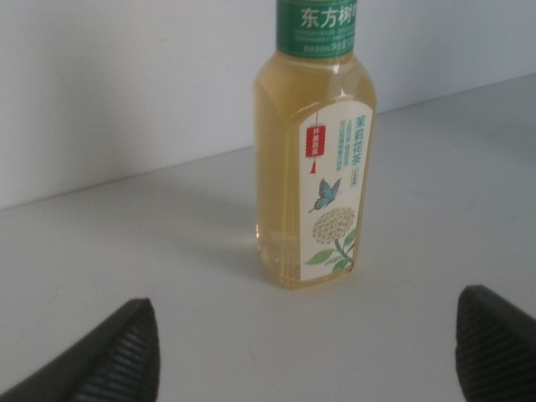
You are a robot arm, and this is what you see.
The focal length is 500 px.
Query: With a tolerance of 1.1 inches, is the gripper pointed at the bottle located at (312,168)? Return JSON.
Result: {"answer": true}
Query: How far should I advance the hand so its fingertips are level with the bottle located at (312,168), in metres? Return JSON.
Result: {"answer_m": 0.164}
